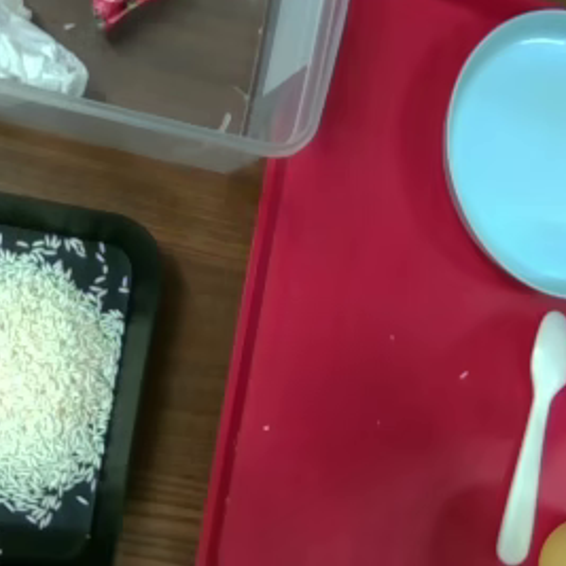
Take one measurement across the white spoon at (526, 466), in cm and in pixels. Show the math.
Physical span ~ 15.6 cm
Edges: (503, 561), (565, 317)
Span in the image = sqrt((565 - 503)**2 + (561 - 317)**2) = 252 px
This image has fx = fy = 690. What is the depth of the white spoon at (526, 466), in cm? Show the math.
Depth = focal length * physical span / span in the image = 690 * 15.6 / 252 = 42.7 cm
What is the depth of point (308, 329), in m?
0.396
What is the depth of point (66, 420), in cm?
35.3
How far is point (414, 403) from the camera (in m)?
0.411
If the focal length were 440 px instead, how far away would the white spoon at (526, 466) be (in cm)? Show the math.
Depth = focal length * physical span / span in the image = 440 * 15.6 / 252 = 27.2 cm
